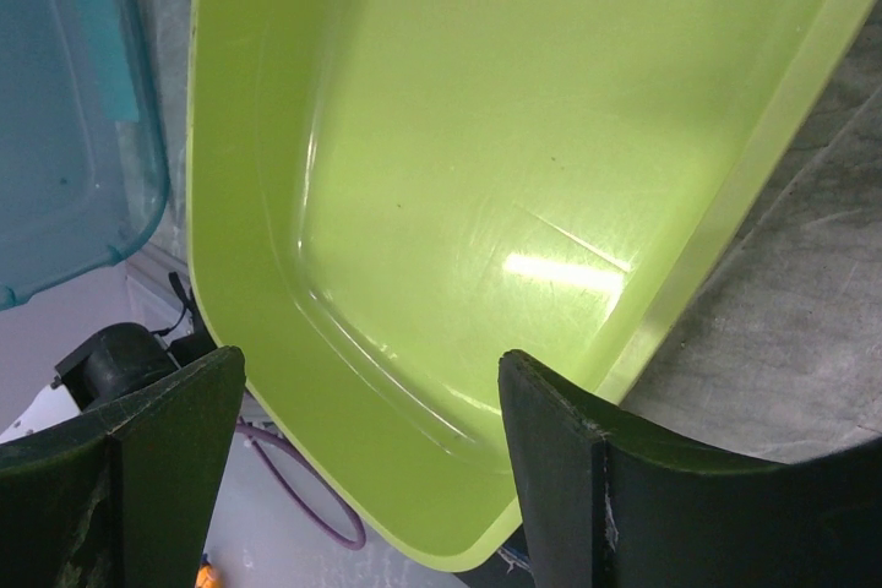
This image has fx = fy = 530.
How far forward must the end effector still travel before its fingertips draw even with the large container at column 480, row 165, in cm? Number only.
15.0
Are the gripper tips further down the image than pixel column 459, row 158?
yes
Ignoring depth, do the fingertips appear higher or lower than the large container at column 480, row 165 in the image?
lower
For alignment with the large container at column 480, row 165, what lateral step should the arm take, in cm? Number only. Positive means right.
5.2
